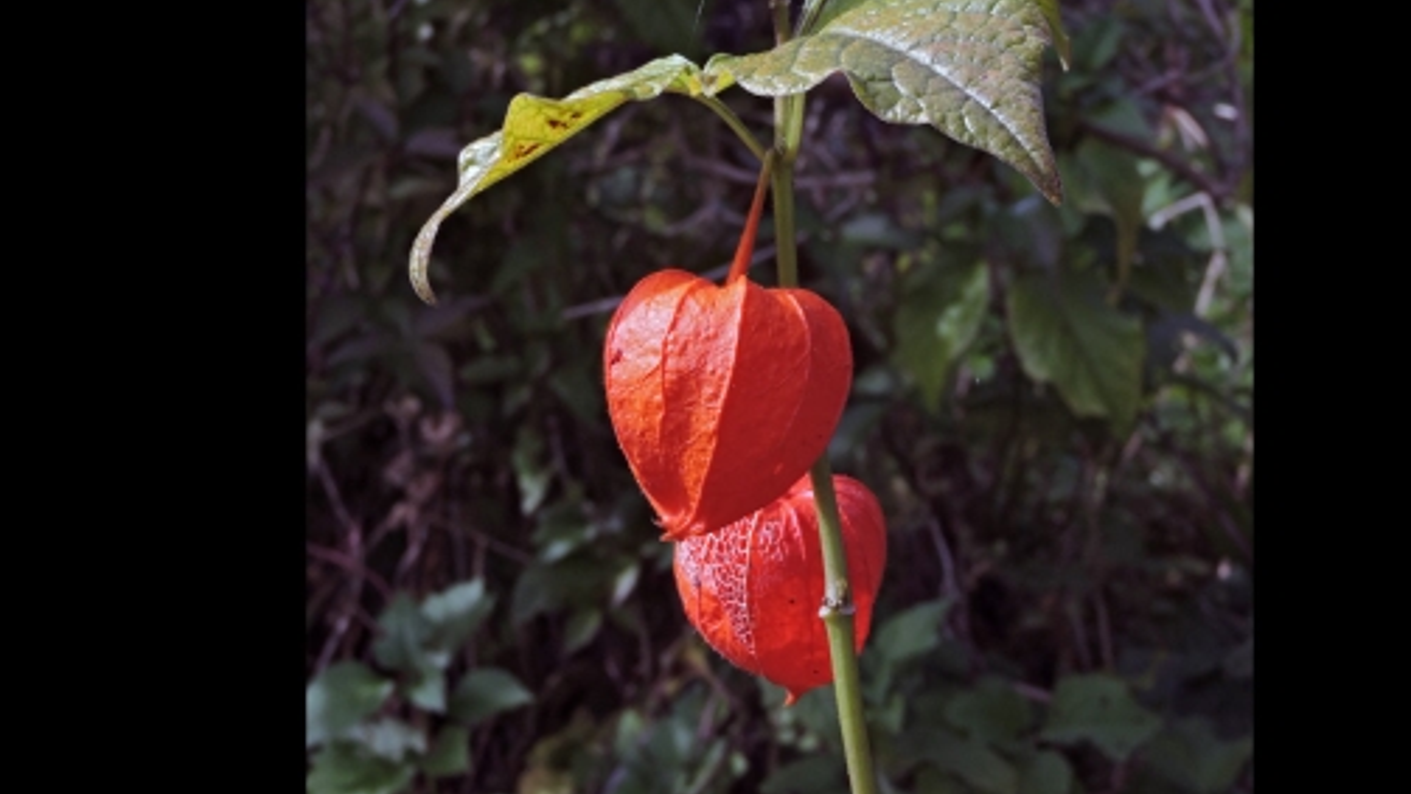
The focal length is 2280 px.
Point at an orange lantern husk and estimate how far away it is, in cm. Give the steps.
Pixel: (722, 388)
Endpoints: (677, 540), (761, 186)
Size in pixels = sqrt((761 - 677)^2 + (540 - 186)^2) = 364 px
Physical size: about 7.5 cm
Distance = focal length * physical size / size in pixels = 2280 * 7.5 / 364 = 47.0 cm
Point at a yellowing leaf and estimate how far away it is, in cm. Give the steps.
Pixel: (545, 136)
Endpoints: (413, 242), (683, 57)
Size in pixels = sqrt((683 - 413)^2 + (242 - 57)^2) = 327 px
Physical size: about 6.6 cm
Distance = focal length * physical size / size in pixels = 2280 * 6.6 / 327 = 46.0 cm
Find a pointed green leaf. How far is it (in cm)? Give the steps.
Pixel: (929, 68)
Endpoints: (713, 57), (1039, 88)
Size in pixels = sqrt((1039 - 713)^2 + (88 - 57)^2) = 327 px
Physical size: about 6.1 cm
Distance = focal length * physical size / size in pixels = 2280 * 6.1 / 327 = 42.5 cm
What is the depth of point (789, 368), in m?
0.46
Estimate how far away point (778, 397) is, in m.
0.46
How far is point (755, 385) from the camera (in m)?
0.46
